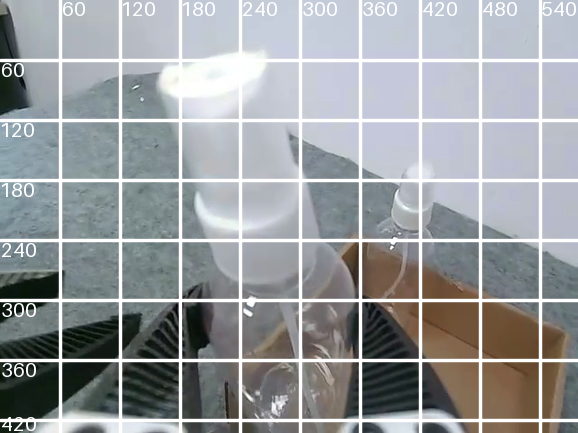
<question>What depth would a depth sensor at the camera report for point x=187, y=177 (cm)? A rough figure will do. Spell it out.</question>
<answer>forty-nine centimetres</answer>
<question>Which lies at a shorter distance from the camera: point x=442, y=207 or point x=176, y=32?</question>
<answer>point x=442, y=207</answer>
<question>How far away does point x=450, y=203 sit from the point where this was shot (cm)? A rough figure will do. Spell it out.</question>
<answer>fifty-three centimetres</answer>
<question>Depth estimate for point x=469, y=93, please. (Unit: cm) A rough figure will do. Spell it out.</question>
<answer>forty-five centimetres</answer>
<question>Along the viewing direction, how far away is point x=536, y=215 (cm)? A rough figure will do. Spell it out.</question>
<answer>forty-seven centimetres</answer>
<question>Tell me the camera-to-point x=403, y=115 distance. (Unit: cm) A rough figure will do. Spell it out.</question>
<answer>fifty-one centimetres</answer>
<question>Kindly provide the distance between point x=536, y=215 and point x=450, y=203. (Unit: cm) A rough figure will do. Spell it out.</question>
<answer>ten centimetres</answer>
